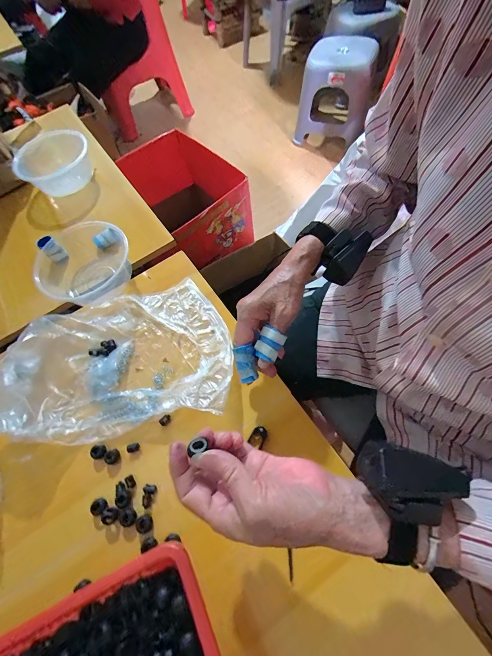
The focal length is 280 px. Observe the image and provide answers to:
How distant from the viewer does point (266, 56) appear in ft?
5.44

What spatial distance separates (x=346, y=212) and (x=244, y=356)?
0.20 meters

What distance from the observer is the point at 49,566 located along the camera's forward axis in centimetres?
30.7

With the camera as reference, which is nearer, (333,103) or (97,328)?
(97,328)

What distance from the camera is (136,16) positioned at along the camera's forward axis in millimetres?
1186

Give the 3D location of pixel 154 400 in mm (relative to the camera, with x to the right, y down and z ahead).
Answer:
(-118, 94, 365)

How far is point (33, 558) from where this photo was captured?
31.0 cm

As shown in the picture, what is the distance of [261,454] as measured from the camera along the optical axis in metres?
0.25

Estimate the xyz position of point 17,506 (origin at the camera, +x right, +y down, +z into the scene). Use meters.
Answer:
(-0.268, 0.210, 0.332)

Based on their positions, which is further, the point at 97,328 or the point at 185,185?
the point at 185,185

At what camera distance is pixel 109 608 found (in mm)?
244

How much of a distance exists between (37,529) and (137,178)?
3.050 feet

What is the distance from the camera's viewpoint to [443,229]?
20.4 cm

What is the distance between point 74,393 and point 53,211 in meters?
0.42

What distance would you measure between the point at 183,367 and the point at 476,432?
1.093 feet

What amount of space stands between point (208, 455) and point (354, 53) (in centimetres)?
151.2

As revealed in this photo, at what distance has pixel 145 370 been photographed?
39.8 centimetres

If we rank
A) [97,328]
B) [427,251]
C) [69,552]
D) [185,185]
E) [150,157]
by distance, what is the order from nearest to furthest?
[427,251] < [69,552] < [97,328] < [150,157] < [185,185]

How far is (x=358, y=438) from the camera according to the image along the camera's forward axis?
43.9 centimetres

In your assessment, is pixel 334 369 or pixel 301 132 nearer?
pixel 334 369

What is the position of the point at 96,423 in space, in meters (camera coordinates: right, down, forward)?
(-0.190, 0.122, 0.361)

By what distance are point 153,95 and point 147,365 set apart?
1832 millimetres

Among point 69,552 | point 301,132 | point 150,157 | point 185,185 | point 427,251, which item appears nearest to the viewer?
point 427,251
